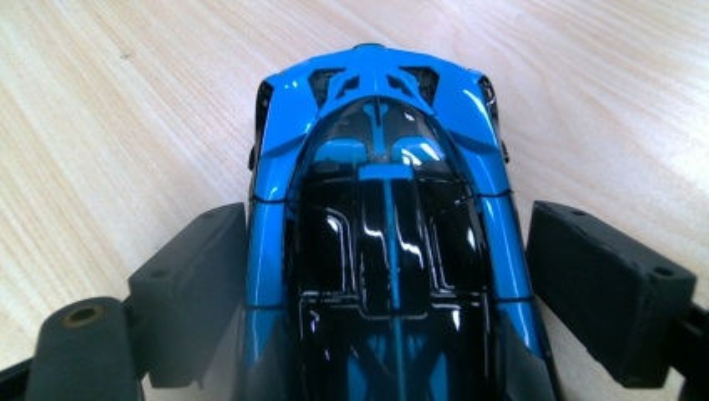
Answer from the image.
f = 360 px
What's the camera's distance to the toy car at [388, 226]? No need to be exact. approximately 3 inches
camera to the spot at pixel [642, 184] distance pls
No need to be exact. approximately 4 inches
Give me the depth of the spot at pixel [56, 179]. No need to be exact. approximately 5 inches
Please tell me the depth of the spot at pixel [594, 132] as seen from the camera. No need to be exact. approximately 5 inches
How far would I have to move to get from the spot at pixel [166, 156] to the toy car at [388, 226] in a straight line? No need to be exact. approximately 4 inches
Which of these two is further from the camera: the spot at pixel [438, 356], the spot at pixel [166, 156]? the spot at pixel [166, 156]
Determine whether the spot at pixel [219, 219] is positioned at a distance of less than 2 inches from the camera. nope
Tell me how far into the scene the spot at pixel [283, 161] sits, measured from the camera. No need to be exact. approximately 3 inches
